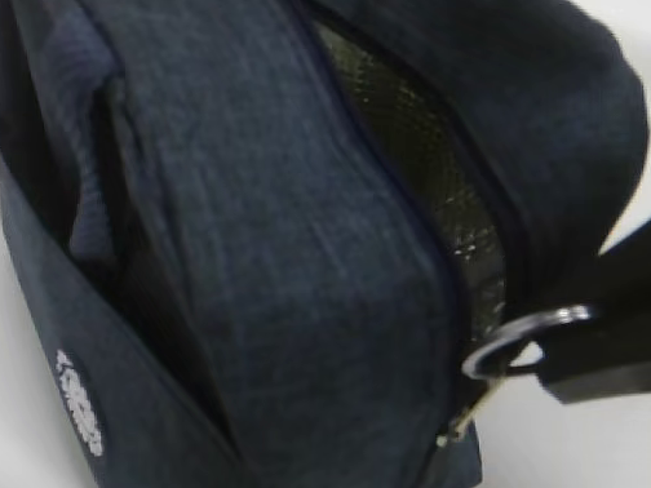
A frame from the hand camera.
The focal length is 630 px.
<question>Depth of pixel (606, 482) from the viewer? Give it in centimeters. Format: JSON</question>
<answer>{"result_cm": 28.3}</answer>
<question>Depth of pixel (8, 455) from the viewer? Give it in centimeters. Format: JSON</question>
<answer>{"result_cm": 26.6}</answer>
<question>Depth of pixel (642, 41) from the viewer? Give it in centimeters. Format: JSON</question>
<answer>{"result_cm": 40.8}</answer>
<question>Depth of pixel (16, 412) from the viewer? Give it in centimeters. Format: JSON</question>
<answer>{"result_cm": 27.4}</answer>
<question>Depth of pixel (575, 479) from the viewer? Give it in centimeters. Format: JSON</question>
<answer>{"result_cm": 28.3}</answer>
<question>Depth of pixel (643, 63) from the viewer? Give it in centimeters. Format: JSON</question>
<answer>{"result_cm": 39.8}</answer>
